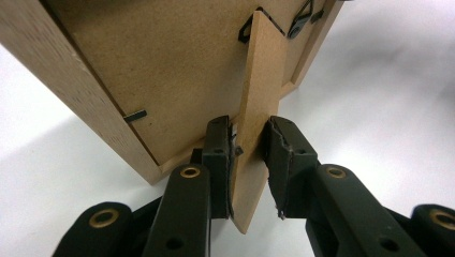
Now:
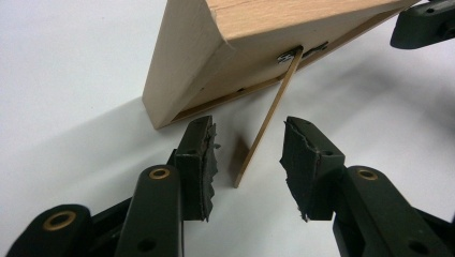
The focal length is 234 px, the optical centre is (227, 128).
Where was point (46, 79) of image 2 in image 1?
out of view
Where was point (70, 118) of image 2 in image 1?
[8, 169]
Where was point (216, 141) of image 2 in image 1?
hidden
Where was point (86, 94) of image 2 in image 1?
[27, 136]
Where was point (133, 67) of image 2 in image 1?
hidden
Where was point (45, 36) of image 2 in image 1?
out of view
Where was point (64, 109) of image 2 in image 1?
[2, 159]
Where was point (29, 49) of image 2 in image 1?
out of view
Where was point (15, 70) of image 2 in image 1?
out of view
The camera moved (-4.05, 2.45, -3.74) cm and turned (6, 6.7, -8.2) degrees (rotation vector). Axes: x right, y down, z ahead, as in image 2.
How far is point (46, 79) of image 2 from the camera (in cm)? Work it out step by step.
Match in image 1: out of view, so can't triangulate
Depth by eye: about 16.6 cm
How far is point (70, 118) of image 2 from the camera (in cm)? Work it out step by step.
Match in image 1: (8, 169)
Lens distortion: small
With the camera's turn undone = (8, 169) rotated by (-6, -6.7, 8.2) degrees = (-61, 163)
Parallax in x = -61 - 70 = -131 px
Pixels from centre = -61 - 227 = -288 px
Depth = (focal length * move right - pixels from centre * move ahead) / parallax = (234 * (-4.05) - (-288) * (-3.74)) / (-131) = (-947.7 - 1077.12) / (-131) = -2024.82 / (-131) = 15.5 cm
